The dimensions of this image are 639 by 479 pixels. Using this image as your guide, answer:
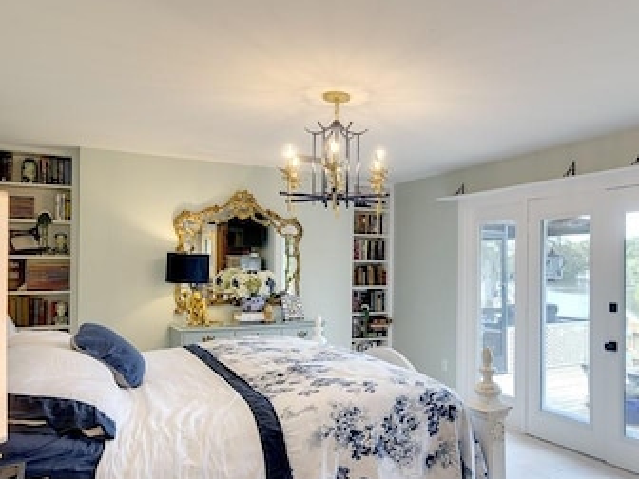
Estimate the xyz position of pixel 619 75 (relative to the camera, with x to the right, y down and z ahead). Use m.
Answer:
(1.48, -0.81, 2.51)

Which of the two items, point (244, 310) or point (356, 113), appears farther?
point (244, 310)

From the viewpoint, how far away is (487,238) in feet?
16.0

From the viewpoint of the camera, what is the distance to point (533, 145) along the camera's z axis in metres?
4.07

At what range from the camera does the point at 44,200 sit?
496 centimetres

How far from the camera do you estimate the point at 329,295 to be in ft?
18.8

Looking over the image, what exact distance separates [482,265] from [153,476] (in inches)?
146

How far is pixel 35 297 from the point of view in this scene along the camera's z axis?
4.90 metres

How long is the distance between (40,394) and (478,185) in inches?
158

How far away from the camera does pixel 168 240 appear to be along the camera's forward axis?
5099mm

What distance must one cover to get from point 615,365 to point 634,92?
1932 mm

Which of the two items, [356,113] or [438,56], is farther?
[356,113]

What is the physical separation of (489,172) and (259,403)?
3.40 metres

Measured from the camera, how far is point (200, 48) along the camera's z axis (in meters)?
2.50

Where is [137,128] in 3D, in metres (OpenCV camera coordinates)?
(-1.23, -0.77, 4.06)

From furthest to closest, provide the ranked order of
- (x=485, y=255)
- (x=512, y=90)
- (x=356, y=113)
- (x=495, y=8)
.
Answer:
(x=485, y=255) → (x=356, y=113) → (x=512, y=90) → (x=495, y=8)

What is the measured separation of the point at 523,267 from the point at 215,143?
2.71 m

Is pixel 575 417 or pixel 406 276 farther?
pixel 406 276

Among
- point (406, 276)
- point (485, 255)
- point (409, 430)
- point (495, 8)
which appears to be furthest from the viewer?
point (406, 276)

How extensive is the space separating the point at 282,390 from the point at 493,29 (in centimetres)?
174

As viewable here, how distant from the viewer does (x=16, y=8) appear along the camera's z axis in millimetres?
2250

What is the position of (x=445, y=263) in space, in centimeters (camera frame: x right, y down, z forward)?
(130, 24, 532)

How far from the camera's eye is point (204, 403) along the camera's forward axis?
7.54ft
